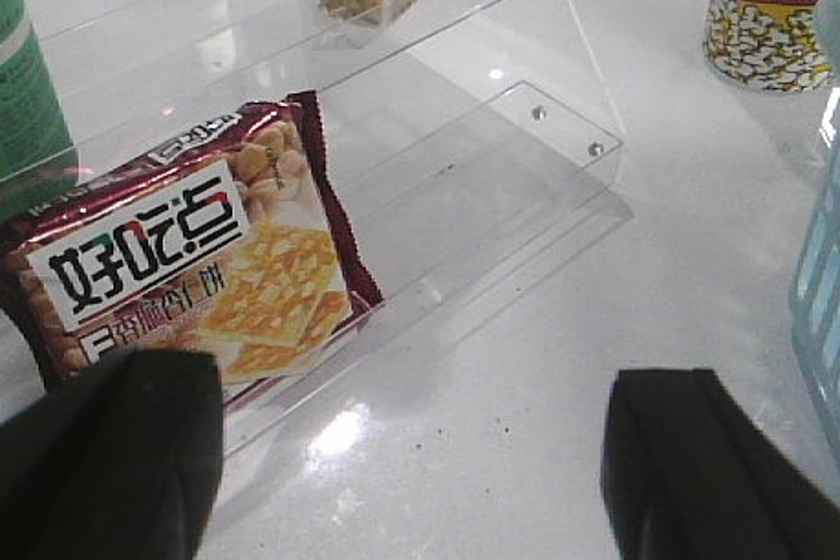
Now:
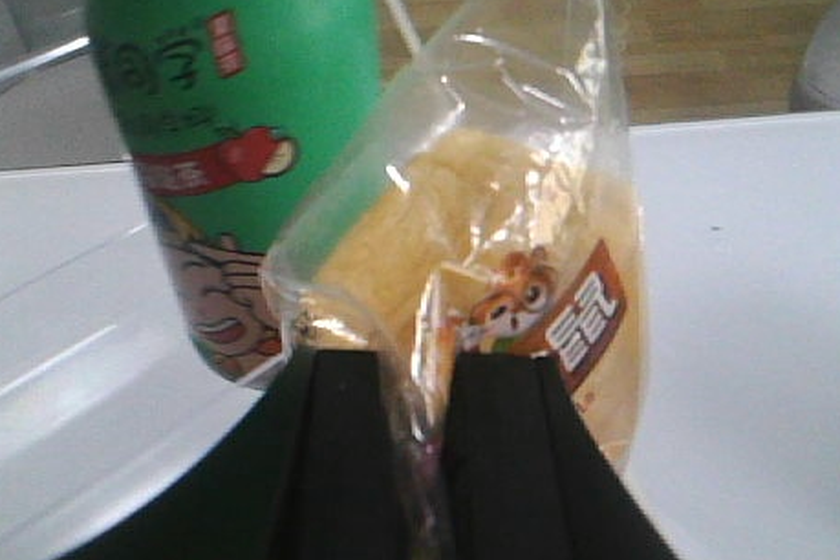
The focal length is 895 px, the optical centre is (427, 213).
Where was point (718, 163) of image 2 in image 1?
out of view
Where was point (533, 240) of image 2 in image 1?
out of view
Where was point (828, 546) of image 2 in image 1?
[666, 65]
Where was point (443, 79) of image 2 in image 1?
out of view
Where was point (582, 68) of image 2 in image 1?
out of view
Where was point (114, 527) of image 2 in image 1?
on the gripper
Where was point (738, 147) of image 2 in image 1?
out of view
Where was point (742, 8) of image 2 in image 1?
out of view
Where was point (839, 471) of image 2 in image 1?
[681, 31]
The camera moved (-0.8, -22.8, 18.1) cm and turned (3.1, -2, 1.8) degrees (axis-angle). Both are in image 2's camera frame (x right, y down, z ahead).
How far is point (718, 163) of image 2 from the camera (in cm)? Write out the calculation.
Same point in image 1: out of view, so can't triangulate
Depth by eye ≈ 62.6 cm
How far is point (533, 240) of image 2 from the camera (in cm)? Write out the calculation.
Same point in image 1: out of view, so can't triangulate
Depth by eye ≈ 15.0 cm
